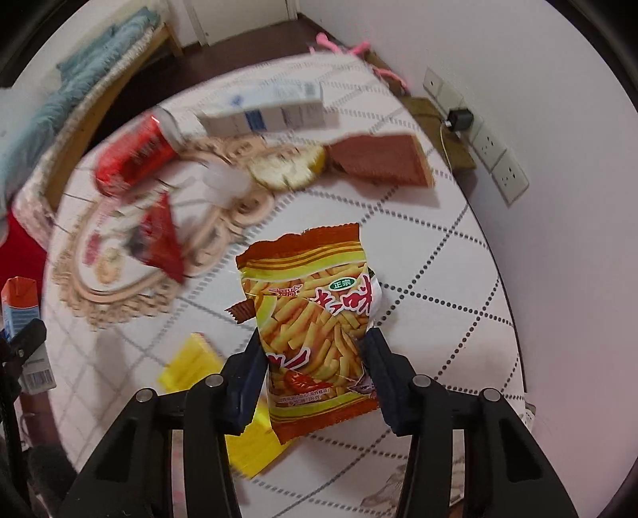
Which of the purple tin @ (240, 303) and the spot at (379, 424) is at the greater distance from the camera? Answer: I can't answer that: there isn't a purple tin in the photo.
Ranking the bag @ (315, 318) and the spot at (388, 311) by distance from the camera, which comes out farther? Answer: Farther: the spot at (388, 311)
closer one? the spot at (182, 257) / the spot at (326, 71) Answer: Should be the spot at (182, 257).
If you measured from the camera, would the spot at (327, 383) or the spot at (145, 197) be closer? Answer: The spot at (327, 383), by the look of it.
